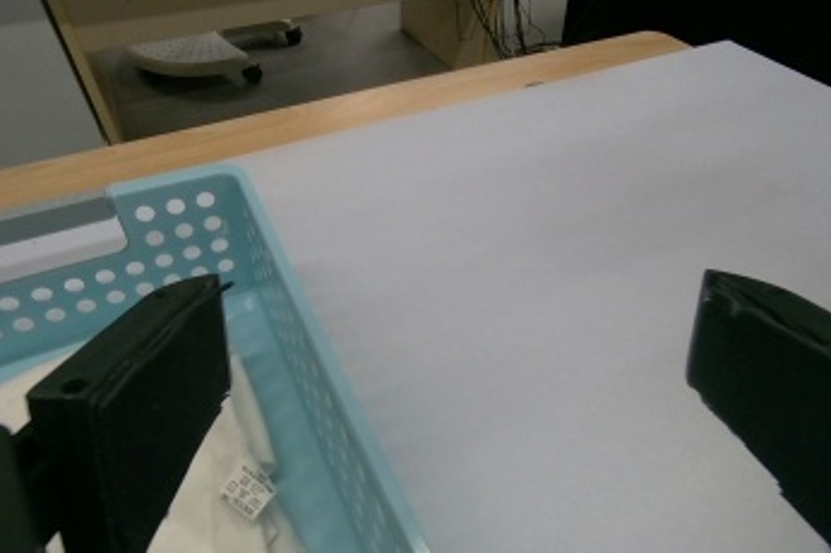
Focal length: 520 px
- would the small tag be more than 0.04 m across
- No.
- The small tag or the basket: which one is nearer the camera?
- The small tag and the basket differ in depth, and the closer of them is the small tag.
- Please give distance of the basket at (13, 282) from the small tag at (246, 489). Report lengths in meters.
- The vector from the basket at (13, 282) to the small tag at (246, 489) has a length of 0.161 m.
